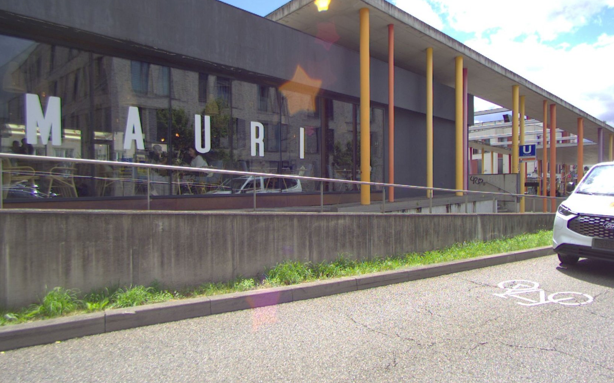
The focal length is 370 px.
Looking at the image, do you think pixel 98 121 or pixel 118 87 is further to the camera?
pixel 98 121

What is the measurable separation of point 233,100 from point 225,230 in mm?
7557

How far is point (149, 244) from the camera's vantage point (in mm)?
4426

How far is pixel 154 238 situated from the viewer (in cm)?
445

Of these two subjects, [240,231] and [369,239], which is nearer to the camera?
[240,231]

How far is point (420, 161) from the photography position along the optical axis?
49.4 ft

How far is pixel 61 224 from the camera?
3933 millimetres

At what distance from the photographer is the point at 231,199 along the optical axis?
910 centimetres

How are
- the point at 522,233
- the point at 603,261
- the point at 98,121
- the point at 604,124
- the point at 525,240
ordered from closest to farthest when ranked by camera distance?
1. the point at 603,261
2. the point at 525,240
3. the point at 522,233
4. the point at 98,121
5. the point at 604,124

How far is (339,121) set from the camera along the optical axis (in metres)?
12.8

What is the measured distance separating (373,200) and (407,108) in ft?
15.6

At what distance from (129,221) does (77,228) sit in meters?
0.53

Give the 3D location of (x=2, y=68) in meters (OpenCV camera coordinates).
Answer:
(-5.57, -2.16, 6.65)

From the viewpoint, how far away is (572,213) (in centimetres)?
651

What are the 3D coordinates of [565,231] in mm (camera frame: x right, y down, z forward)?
(4447, 668, 6546)

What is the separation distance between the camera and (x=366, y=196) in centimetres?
1102

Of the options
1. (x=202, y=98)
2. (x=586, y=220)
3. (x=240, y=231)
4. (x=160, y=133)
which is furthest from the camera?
(x=160, y=133)

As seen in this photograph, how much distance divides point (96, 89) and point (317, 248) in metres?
8.46

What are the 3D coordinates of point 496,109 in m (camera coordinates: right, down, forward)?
(12.56, -5.24, 24.91)

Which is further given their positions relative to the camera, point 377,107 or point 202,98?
point 377,107

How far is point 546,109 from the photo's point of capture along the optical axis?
22.6m

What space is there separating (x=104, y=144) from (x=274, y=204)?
1170 centimetres

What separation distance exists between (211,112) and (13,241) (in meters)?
6.51
